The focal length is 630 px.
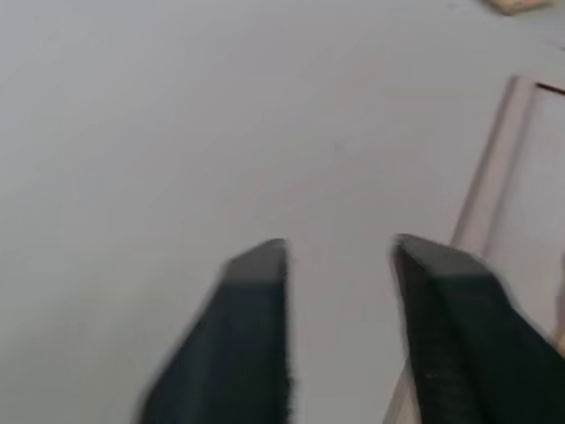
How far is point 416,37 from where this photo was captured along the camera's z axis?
0.295 metres

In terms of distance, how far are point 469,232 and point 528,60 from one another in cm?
11.8

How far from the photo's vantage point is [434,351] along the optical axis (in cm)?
8.1

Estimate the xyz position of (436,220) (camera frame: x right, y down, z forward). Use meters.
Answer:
(0.053, 0.003, 0.220)

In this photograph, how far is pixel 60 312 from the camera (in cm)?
18.5

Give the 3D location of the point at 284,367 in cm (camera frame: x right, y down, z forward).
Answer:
(0.0, 1.7, 7.1)

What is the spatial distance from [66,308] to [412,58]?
18.5 centimetres

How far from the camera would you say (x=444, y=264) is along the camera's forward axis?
8.5 cm

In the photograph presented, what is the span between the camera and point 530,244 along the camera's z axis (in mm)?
213

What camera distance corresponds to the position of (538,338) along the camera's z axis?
72mm

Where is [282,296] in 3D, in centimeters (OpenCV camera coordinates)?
(0.0, 1.1, 8.2)

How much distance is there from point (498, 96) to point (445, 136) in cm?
3.9

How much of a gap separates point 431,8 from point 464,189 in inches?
4.98

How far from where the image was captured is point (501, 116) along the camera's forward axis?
10.22 inches

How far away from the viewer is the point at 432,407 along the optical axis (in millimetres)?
81

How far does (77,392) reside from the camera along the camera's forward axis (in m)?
0.169
